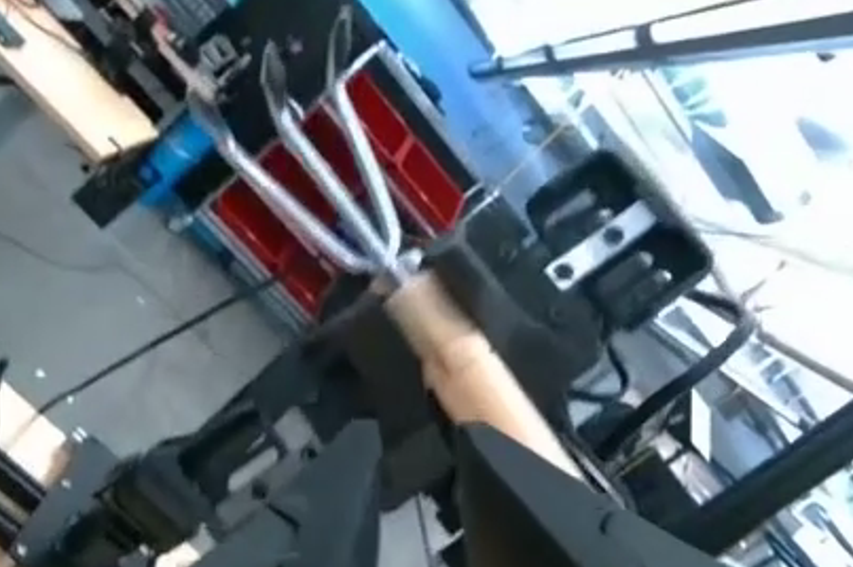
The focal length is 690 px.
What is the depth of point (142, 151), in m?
2.209
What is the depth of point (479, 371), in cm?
16.1
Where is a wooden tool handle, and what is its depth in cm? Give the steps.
Pixel: (468, 377)
Endpoints: (446, 412), (508, 368)
Size in pixels = sqrt((508 - 446)^2 + (412 - 368)^2) = 76 px
Real size ≈ 1.8 cm
Depth = focal length * real size / size in pixels = 690 * 1.8 / 76 = 16.3 cm
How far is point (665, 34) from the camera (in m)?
2.569
